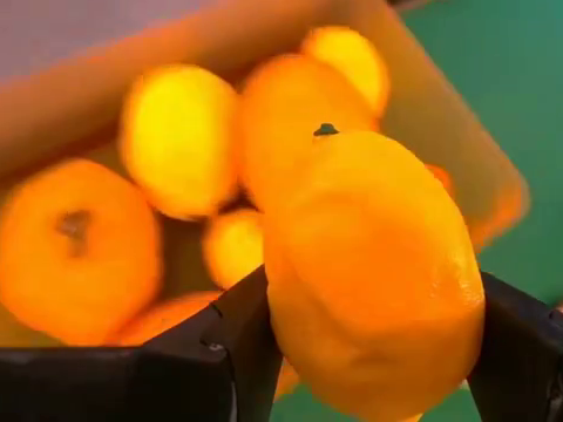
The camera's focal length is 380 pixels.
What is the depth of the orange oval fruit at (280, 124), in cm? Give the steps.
Physical span ≈ 7.1 cm
Endpoints: (238, 157), (344, 77)
Span in pixels = √((344 - 238)² + (157 - 77)²) = 133 px
Depth = focal length × physical span / span in pixels = 380 × 7.1 / 133 = 20.3 cm
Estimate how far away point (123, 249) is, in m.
0.170
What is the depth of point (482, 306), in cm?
8.2
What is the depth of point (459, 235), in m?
0.082
